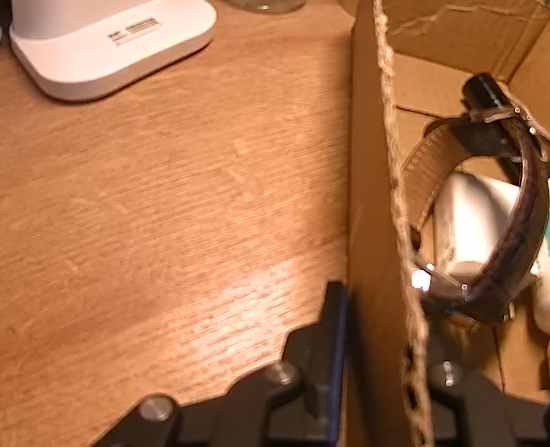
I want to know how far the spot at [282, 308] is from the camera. approximately 13.0 centimeters
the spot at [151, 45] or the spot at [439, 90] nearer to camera the spot at [151, 45]
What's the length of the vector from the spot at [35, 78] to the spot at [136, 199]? approximately 8.7 centimeters
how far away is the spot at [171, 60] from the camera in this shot approximately 18.4 centimeters
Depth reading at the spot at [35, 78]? approximately 15.9 centimeters
